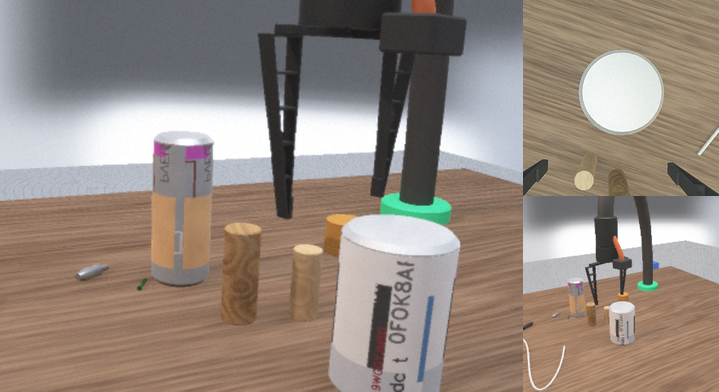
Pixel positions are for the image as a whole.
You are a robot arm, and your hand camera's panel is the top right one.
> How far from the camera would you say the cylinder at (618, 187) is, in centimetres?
roughly 17 cm
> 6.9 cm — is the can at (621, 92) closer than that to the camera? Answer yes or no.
no
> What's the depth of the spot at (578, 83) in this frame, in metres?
roughly 0.21 m
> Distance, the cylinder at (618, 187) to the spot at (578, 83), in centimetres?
roughly 16 cm
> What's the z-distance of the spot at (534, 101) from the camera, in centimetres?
roughly 20 cm
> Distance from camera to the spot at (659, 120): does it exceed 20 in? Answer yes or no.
no
